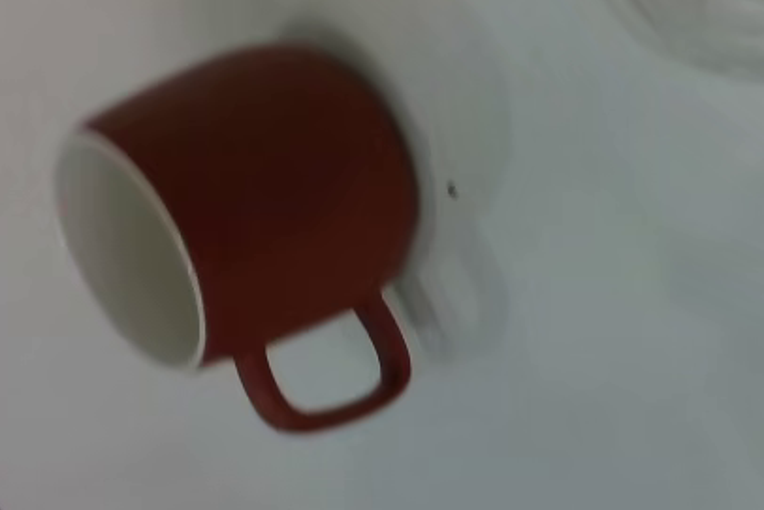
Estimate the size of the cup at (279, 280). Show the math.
Actual span ≈ 12.2 cm
Edges: (177, 75), (349, 420)
Span in the image = √((349 − 177)² + (420 − 75)²) = 385 px
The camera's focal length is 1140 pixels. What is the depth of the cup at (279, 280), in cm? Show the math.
Distance from the camera = focal length × actual span / span in the image = 1140 × 12.2 / 385 = 36.1 cm
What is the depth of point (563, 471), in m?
0.398
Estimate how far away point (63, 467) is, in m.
0.744
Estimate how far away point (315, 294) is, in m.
0.357
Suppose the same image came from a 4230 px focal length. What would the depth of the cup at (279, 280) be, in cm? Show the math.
Distance from the camera = focal length × actual span / span in the image = 4230 × 12.2 / 385 = 134.0 cm
